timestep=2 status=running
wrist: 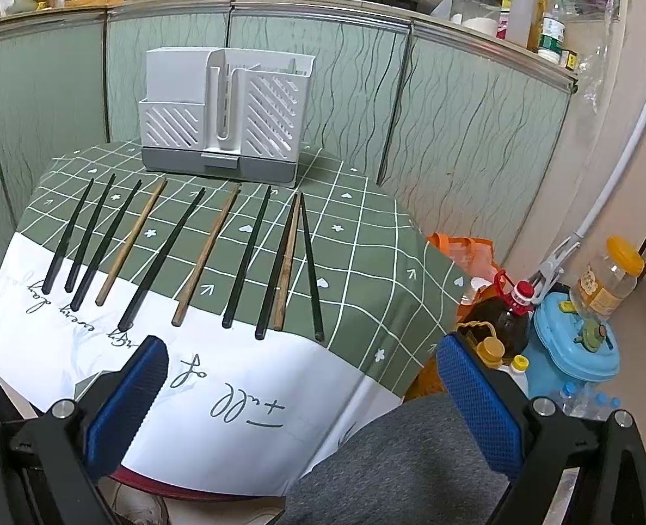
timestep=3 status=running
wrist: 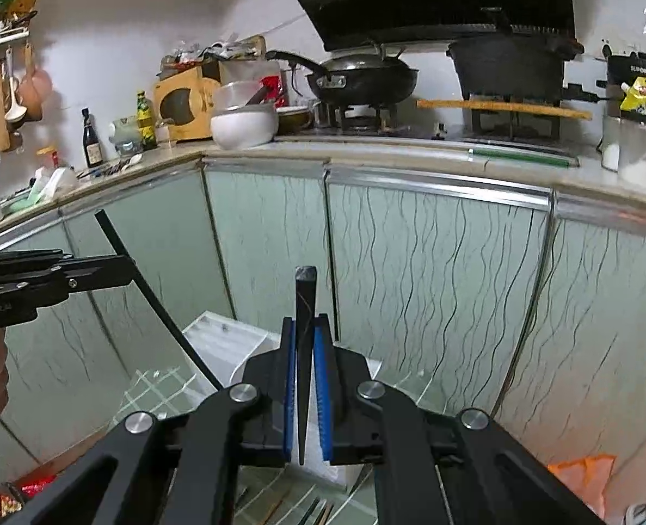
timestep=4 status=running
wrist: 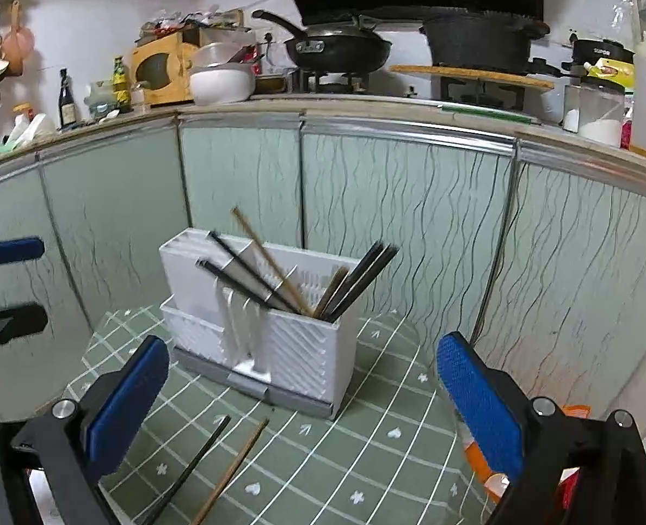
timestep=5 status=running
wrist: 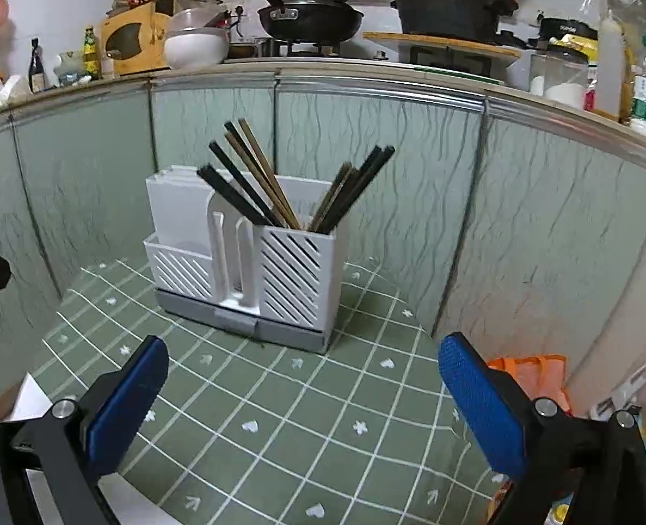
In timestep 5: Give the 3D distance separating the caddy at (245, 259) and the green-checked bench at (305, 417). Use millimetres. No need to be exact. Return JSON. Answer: {"result_mm": 179}
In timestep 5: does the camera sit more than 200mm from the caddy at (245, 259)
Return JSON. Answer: {"result": true}
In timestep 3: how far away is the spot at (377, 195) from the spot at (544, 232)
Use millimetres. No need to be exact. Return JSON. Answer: {"result_mm": 319}
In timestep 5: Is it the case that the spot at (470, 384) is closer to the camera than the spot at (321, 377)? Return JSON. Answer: {"result": true}
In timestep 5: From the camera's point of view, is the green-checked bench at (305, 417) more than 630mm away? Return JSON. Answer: {"result": false}
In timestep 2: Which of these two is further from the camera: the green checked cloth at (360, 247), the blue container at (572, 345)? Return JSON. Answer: {"result": "blue container"}
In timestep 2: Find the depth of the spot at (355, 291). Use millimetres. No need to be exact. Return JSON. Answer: {"result_mm": 323}
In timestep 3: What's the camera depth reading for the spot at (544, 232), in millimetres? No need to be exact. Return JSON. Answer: {"result_mm": 454}
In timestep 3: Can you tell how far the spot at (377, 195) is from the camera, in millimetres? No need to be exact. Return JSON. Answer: {"result_mm": 629}
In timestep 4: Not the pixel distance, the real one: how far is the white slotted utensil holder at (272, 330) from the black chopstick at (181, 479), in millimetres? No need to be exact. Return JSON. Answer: {"result_mm": 207}
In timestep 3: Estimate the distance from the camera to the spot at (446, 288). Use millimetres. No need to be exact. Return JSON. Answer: {"result_mm": 618}
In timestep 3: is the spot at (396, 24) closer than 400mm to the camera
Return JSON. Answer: {"result": false}
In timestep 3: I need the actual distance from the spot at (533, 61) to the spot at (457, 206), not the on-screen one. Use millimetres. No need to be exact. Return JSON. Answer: {"result_mm": 388}
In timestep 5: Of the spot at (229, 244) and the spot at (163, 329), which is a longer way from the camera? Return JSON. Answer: {"result": "spot at (163, 329)"}
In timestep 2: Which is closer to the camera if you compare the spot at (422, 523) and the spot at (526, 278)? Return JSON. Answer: {"result": "spot at (422, 523)"}
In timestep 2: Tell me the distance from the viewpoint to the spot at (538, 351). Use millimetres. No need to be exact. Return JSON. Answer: {"result_mm": 635}
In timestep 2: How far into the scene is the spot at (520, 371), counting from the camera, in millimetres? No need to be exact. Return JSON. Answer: {"result_mm": 545}
